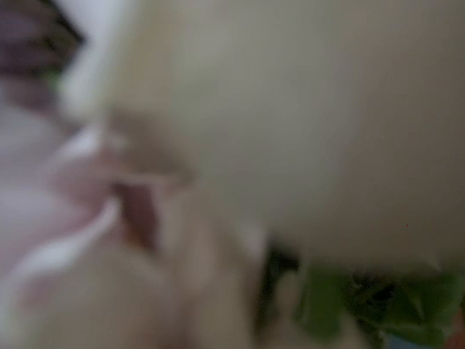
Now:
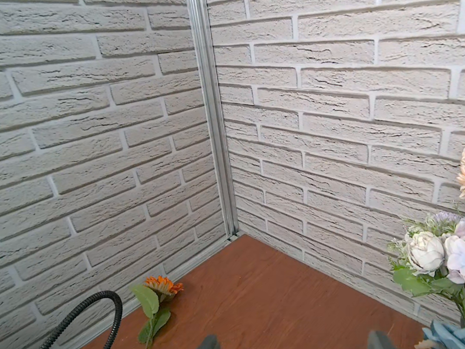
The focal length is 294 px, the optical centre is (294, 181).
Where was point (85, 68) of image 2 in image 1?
out of view
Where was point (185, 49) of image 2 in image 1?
out of view
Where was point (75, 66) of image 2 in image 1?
out of view
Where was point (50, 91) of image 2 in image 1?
out of view
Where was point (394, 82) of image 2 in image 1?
out of view
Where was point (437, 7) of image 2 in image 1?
out of view
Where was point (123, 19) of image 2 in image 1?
out of view
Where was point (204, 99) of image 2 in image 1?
out of view
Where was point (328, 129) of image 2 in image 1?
out of view
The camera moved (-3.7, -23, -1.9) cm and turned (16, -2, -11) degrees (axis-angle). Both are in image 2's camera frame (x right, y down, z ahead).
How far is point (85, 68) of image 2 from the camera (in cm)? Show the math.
Match in image 1: out of view, so can't triangulate
Depth by eye ≈ 59.4 cm
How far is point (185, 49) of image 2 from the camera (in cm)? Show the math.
Match in image 1: out of view, so can't triangulate
Depth by eye ≈ 75.9 cm
